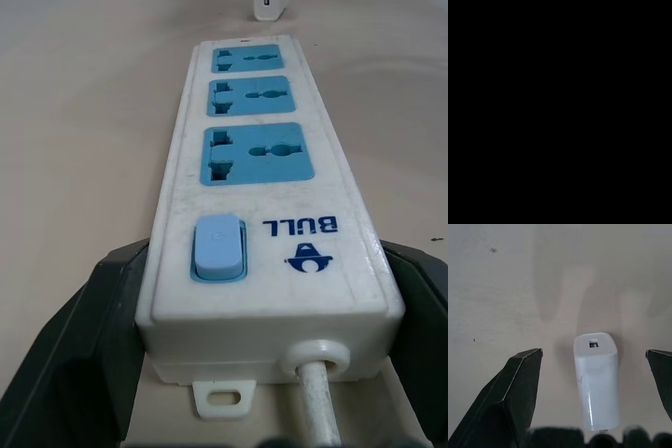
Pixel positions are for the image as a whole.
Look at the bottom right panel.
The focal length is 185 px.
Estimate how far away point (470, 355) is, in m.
0.126
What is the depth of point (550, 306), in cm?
11.4
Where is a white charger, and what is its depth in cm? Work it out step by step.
Position in the image: (596, 382)
Opposite edges: (593, 333), (605, 429)
Size in the image = √((605 - 593)² + (429 - 333)²) = 97 px
Actual size ≈ 5.5 cm
Depth = focal length · actual size / size in the image = 185 · 5.5 / 97 = 10.5 cm
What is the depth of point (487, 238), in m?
0.099
